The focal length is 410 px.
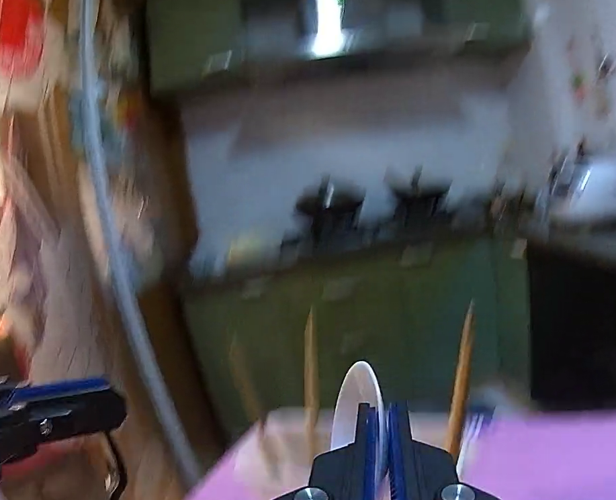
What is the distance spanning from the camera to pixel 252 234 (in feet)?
6.276

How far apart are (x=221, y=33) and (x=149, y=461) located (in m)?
1.672

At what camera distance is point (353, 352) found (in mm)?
1654

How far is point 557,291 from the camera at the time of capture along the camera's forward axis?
111.7 cm

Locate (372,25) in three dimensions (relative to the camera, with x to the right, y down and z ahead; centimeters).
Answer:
(25.3, -105.7, 171.2)

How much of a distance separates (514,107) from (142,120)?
1.867 m

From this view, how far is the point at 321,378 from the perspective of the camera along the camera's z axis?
5.491 ft

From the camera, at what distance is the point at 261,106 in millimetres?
2079

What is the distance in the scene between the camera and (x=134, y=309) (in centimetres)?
121.6

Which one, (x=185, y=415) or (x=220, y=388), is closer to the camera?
(x=185, y=415)

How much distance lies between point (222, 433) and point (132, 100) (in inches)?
59.01

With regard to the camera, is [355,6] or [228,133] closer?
[355,6]

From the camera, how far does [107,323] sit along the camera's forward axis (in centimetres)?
106.5

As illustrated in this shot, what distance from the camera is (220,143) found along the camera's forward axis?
2102mm

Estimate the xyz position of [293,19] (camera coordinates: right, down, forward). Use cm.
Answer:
(-12.1, -125.7, 200.9)

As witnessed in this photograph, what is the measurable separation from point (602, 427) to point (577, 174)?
1.076 meters

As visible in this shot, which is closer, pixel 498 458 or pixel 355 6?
pixel 498 458
